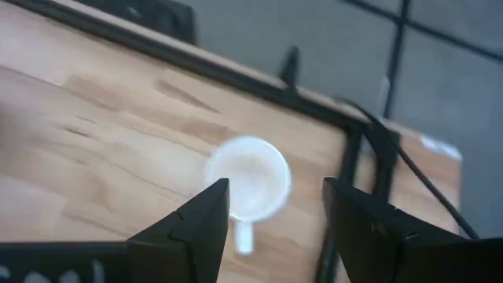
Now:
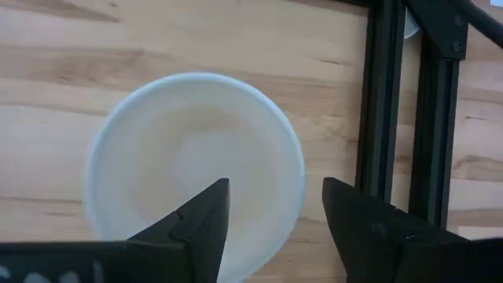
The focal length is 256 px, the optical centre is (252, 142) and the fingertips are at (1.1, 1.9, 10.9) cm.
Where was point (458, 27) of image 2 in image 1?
[393, 151]
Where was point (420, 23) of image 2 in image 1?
[372, 146]
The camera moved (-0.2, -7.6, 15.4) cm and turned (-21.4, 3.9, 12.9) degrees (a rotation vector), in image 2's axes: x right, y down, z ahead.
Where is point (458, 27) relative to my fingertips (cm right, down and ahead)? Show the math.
Match in image 1: (393, 151)
Lens distortion: small
With the camera's turn undone = (393, 151) rotated by (21.4, -3.9, -12.9) degrees = (369, 22)
Disparity in x = 369 - 458 = -89 px
Pixels from centre = 369 - 252 = 117 px
Depth = (focal length * move right - pixels from centre * move ahead) / disparity = (256 * (-0.2) - 117 * 15.4) / (-89) = (-51.2 - 1801.8) / (-89) = -1853 / (-89) = 20.8 cm
Right of the camera ≈ 17.0 cm
Down from the camera ≈ -9.5 cm
Offset = (right, down, depth) - fingertips = (17.0, -9.5, 20.8) - (1.1, 1.9, 10.9) = (15.9, -11.4, 9.9) cm
Between the fingers? no
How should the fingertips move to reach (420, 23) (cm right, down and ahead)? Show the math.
Match in image 1: (372, 146)
Lens distortion: small
With the camera's turn undone = (372, 146) rotated by (21.4, -3.9, -12.9) degrees = (347, 21)
Disparity in x = 347 - 420 = -73 px
Pixels from centre = 347 - 252 = 95 px
Depth = (focal length * move right - pixels from centre * move ahead) / disparity = (256 * (-0.2) - 95 * 15.4) / (-73) = (-51.2 - 1463) / (-73) = -1514.2 / (-73) = 20.7 cm
Right of the camera = (x - centre x) * depth / focal length = (420 - 252) * 20.7 / 256 = 13.6 cm
Down from the camera = (y - centre y) * depth / focal length = (23 - 142) * 20.7 / 256 = -9.6 cm
Offset = (right, down, depth) - fingertips = (13.6, -9.6, 20.7) - (1.1, 1.9, 10.9) = (12.5, -11.5, 9.8) cm
Between the fingers? no
